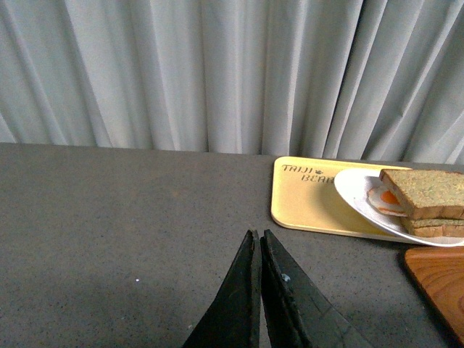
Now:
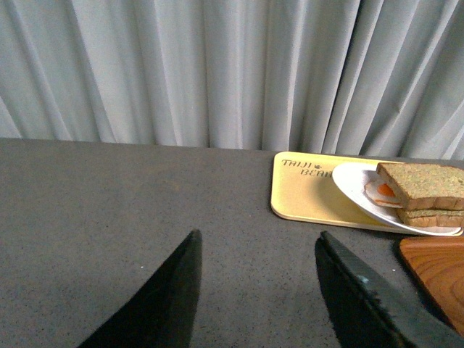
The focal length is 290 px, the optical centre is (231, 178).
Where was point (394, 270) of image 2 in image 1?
[399, 282]
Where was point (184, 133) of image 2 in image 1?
[182, 137]
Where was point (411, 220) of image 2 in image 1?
[416, 230]
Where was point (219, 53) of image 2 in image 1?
[217, 56]
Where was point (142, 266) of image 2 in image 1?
[137, 279]
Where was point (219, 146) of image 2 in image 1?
[218, 151]
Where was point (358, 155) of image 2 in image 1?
[360, 160]
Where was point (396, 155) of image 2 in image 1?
[398, 159]
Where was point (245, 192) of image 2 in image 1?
[244, 199]
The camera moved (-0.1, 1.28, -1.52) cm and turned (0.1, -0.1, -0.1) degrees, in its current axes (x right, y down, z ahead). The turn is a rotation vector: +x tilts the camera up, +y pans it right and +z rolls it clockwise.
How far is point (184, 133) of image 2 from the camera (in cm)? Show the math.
Match in image 1: (182, 137)
Lens distortion: small
With the camera's turn undone = (182, 137) rotated by (-0.1, 0.1, 0.1) degrees = (183, 137)
Parallax in y = 137 - 133 = 4 px, too small to triangulate
Depth by eye ≈ 69.6 cm
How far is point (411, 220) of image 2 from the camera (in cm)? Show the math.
Match in image 1: (416, 230)
Lens distortion: small
With the camera's turn undone = (416, 230) rotated by (-0.1, 0.1, 0.1) degrees = (417, 231)
Parallax in y = 231 - 220 = 11 px
Pixels from centre = 231 - 178 = 53 px
Depth = (focal length · move down - pixels from centre · move ahead) / parallax = (290 · 1.28 - 53 · (-1.52)) / 11 = (371.2 - (-80.56)) / 11 = 451.76 / 11 = 41.1 cm
